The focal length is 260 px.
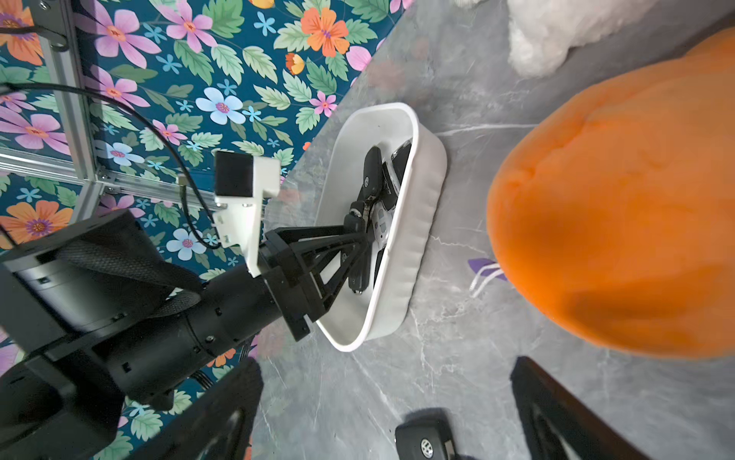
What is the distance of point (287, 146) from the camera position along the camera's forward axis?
0.649 m

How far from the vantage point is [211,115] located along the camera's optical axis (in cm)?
55.5

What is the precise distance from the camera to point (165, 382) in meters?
0.178

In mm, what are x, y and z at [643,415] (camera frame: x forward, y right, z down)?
(142, 147, 99)

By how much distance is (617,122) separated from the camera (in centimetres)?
9.4

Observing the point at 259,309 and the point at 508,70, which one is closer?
the point at 259,309

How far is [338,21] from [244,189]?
1.278 ft

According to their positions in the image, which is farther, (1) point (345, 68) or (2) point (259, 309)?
(1) point (345, 68)

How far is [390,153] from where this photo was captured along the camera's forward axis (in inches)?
13.54

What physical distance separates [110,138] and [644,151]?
2.824 ft

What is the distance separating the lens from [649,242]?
3.40 inches

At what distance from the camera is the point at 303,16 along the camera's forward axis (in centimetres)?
42.2

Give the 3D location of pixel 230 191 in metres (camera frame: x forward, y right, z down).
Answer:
(0.175, -0.100, -0.021)

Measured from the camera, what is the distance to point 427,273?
0.272 metres

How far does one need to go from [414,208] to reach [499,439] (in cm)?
18.2

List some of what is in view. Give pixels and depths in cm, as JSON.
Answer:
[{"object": "white storage box", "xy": [414, 239], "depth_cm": 25.8}, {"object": "black car key", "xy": [423, 445], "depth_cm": 22.4}, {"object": "orange plush", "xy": [616, 207], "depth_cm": 9.4}]

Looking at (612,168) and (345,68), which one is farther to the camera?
(345,68)

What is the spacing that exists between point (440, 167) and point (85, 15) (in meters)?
0.580
